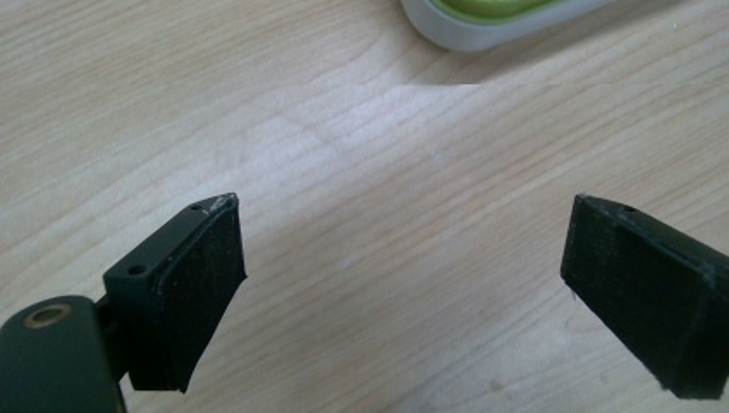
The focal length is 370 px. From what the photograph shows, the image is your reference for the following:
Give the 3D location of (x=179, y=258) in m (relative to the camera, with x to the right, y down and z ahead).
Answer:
(-0.034, 0.010, 0.069)

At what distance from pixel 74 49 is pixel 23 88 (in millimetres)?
23

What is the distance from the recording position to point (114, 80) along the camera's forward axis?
0.133 meters

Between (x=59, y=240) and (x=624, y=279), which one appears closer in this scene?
(x=624, y=279)

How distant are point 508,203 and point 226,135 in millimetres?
106

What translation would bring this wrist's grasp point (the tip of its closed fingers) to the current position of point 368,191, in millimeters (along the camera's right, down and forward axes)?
(-8, -13, 22)

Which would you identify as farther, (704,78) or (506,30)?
(704,78)

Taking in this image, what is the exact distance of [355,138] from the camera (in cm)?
13.6

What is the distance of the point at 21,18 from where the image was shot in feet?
0.435

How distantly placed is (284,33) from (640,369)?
0.181 meters

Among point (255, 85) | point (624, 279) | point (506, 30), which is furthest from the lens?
point (255, 85)

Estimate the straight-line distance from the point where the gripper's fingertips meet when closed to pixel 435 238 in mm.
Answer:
29

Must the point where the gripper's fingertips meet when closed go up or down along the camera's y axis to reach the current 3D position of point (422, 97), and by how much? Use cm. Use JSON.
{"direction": "up", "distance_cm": 4.8}

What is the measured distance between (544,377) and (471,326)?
33 millimetres

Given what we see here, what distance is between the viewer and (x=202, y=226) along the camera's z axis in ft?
0.260

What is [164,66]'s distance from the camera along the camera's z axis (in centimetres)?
13.4

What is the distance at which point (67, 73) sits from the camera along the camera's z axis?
0.133 m

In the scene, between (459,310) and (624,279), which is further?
(459,310)

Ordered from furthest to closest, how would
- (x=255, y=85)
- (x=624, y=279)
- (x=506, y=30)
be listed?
(x=255, y=85) → (x=506, y=30) → (x=624, y=279)

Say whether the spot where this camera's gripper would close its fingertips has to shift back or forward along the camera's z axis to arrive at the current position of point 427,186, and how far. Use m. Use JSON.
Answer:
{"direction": "forward", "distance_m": 0.023}

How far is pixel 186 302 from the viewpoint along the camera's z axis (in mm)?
71

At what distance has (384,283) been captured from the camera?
0.446 feet

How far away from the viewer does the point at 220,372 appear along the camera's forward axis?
0.134 metres

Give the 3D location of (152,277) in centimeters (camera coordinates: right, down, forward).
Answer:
(-3.6, 1.2, 6.3)

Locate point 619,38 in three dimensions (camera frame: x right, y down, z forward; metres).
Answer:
(0.095, -0.063, 0.138)

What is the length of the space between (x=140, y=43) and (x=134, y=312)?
113 millimetres

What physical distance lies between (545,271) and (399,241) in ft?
0.182
